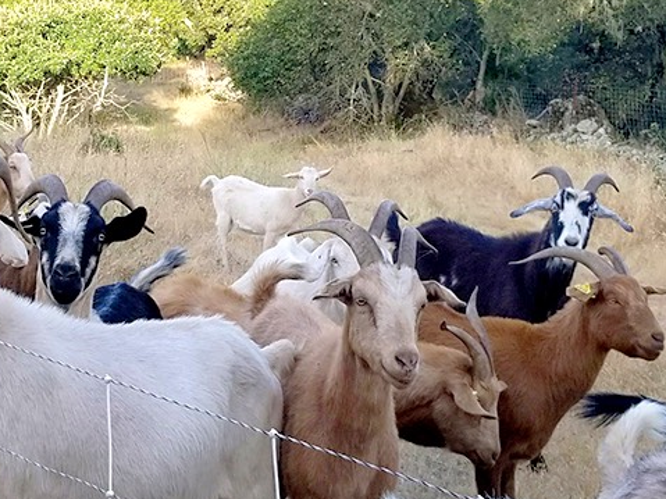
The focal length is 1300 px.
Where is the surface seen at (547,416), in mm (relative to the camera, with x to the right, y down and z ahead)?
(1108, 863, 6649)

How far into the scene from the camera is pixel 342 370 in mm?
5115

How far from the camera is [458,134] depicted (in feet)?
67.3

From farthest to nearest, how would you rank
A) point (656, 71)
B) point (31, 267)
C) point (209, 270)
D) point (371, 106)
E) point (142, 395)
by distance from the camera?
point (371, 106)
point (656, 71)
point (209, 270)
point (31, 267)
point (142, 395)

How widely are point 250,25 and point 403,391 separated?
2227 cm

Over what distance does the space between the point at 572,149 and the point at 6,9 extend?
40.7 feet

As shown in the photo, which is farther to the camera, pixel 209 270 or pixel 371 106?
pixel 371 106

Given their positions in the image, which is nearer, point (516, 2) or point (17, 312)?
point (17, 312)

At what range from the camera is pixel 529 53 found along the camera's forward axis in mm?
19740

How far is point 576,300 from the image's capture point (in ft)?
22.9

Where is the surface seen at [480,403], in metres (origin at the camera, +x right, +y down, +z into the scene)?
(0.69, 0.72, 6.00)

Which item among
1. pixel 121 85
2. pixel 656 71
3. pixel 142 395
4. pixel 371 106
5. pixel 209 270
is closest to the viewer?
pixel 142 395

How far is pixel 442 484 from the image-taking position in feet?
23.5

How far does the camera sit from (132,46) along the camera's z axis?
23.8 meters

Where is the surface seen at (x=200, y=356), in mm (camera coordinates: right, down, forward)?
(-500, 408, 5005)

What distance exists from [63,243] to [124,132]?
16.1m

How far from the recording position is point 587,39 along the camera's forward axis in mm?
19656

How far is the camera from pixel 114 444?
4.60 metres

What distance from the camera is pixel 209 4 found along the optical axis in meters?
30.3

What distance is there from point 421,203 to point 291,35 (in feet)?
36.5

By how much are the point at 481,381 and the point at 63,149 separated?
12105 millimetres

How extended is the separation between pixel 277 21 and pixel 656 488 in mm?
22369

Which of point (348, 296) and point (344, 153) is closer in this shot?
point (348, 296)
